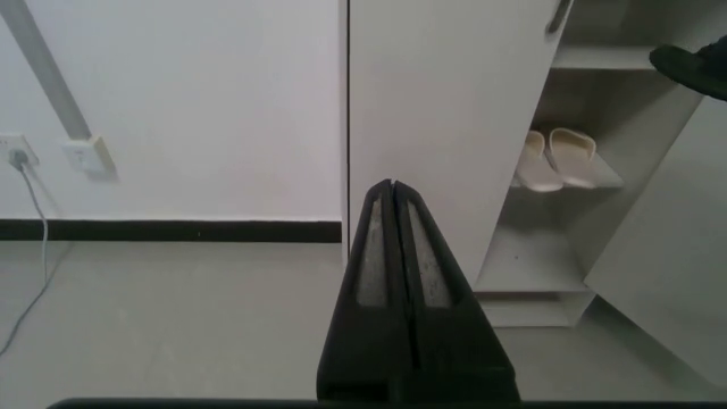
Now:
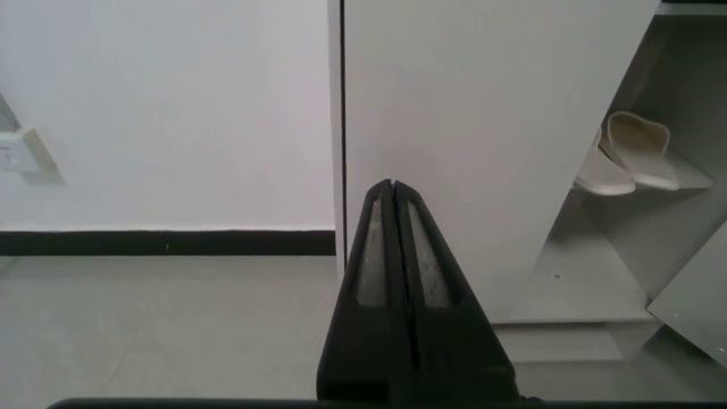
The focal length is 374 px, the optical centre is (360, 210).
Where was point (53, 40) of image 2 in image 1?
[125, 70]
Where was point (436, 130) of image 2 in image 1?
[413, 145]
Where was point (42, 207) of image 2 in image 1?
[98, 200]
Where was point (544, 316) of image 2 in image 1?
[503, 286]
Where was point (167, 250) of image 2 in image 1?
[198, 237]
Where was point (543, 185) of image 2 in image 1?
[490, 184]
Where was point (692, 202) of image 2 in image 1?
[612, 198]
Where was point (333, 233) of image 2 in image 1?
[339, 223]
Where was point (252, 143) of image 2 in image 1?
[274, 149]
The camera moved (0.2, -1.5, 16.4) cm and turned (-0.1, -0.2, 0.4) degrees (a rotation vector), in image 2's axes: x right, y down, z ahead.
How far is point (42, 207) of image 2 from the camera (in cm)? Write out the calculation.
Match in image 1: (98, 200)
Lens distortion: small
Corrected for the turn = (98, 200) rotated by (0.1, 0.2, -0.4) degrees = (100, 201)
Disparity in x = 100 − 42 = 58 px
Pixels from centre = 100 − 360 = -260 px
Depth = (focal length × move right − pixels from centre × move ahead) / disparity = (374 × 0.2 − (-260) × 16.4) / 58 = (74.8 − (-4264)) / 58 = 4338.8 / 58 = 74.8 cm
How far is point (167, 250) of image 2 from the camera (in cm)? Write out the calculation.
Match in image 1: (198, 237)
Lens distortion: small
Corrected for the turn = (198, 237) rotated by (0.1, 0.2, -0.4) degrees = (200, 237)
Disparity in x = 200 − 167 = 33 px
Pixels from centre = 200 − 360 = -160 px
Depth = (focal length × move right − pixels from centre × move ahead) / disparity = (374 × 0.2 − (-160) × 16.4) / 33 = (74.8 − (-2624)) / 33 = 2698.8 / 33 = 81.8 cm
